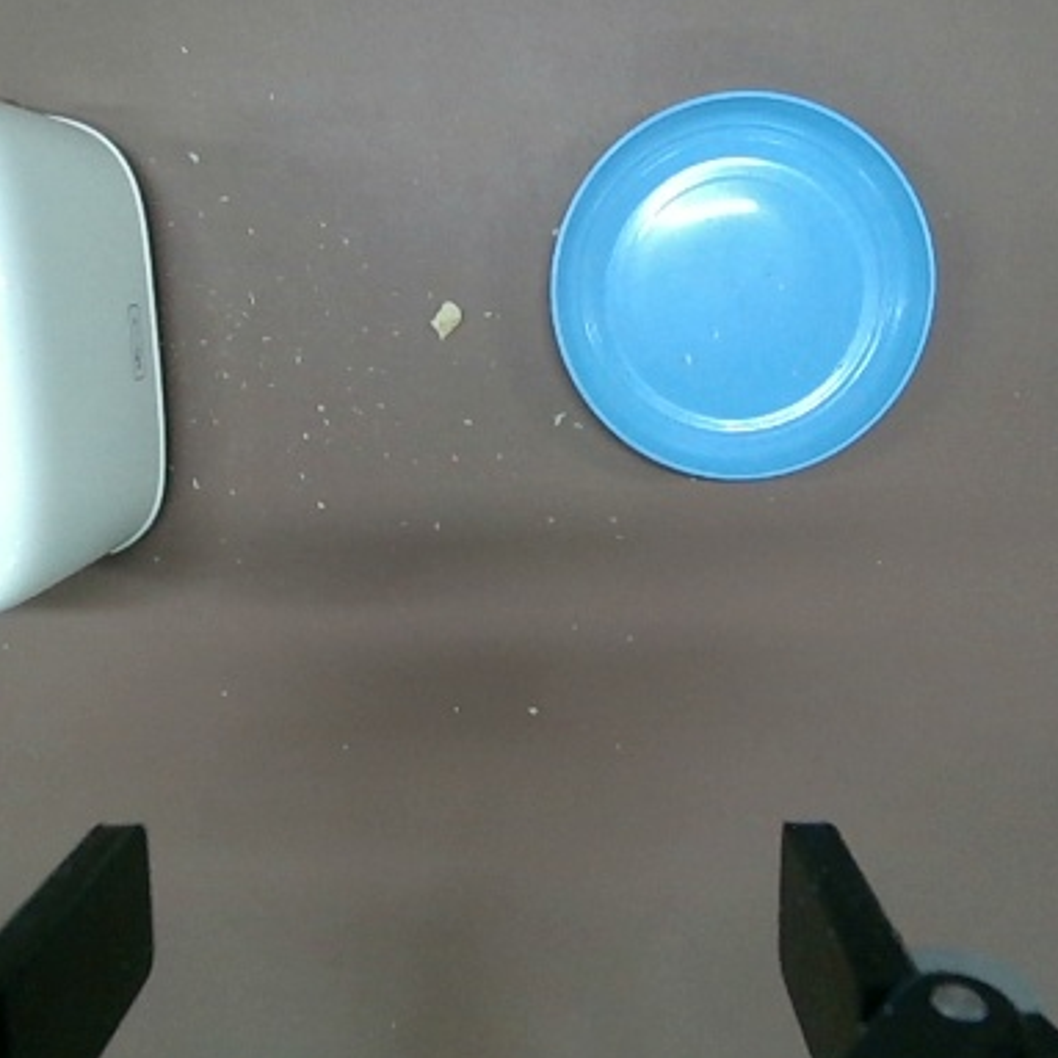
The estimated width of the blue plate is 19.6 cm.
The camera depth at the blue plate is 56.0 cm.
